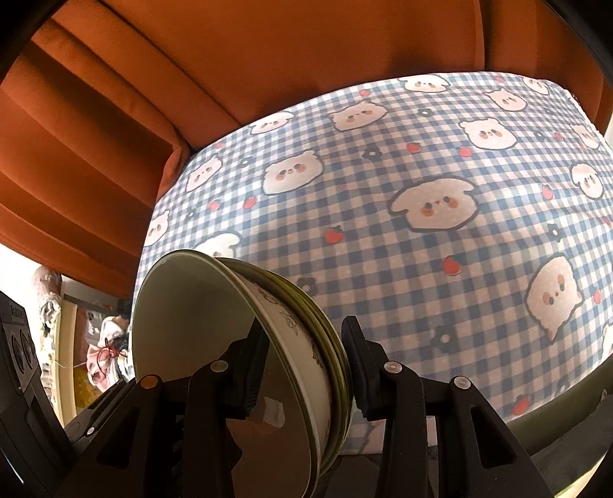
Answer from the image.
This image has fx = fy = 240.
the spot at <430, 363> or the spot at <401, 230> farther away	The spot at <401, 230>.
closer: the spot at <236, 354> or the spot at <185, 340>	The spot at <236, 354>.
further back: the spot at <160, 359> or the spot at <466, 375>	The spot at <466, 375>.
